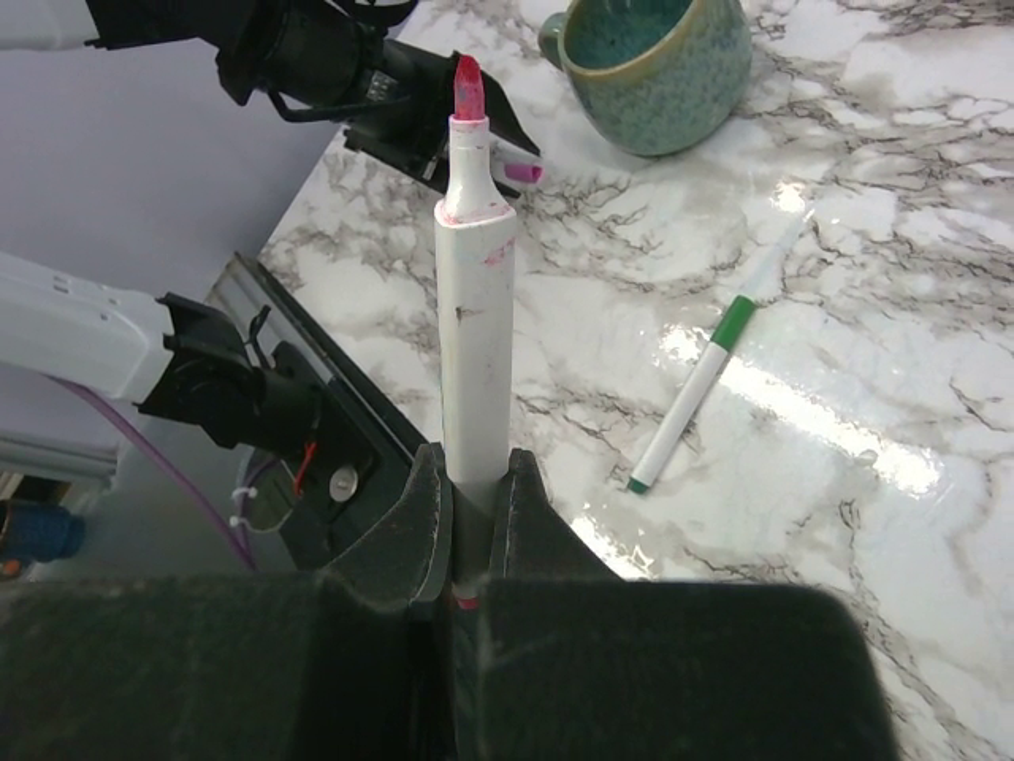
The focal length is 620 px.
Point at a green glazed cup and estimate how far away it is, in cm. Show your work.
Pixel: (656, 70)
Edges: (569, 78), (748, 78)
Size in pixels = 748 − 569 = 179 px
Physical size ≈ 10.5 cm
Distance = focal length × physical size ÷ size in pixels = 620 × 10.5 ÷ 179 = 36.4 cm
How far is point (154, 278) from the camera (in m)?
0.684
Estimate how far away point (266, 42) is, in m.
0.323
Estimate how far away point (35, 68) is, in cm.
53.8
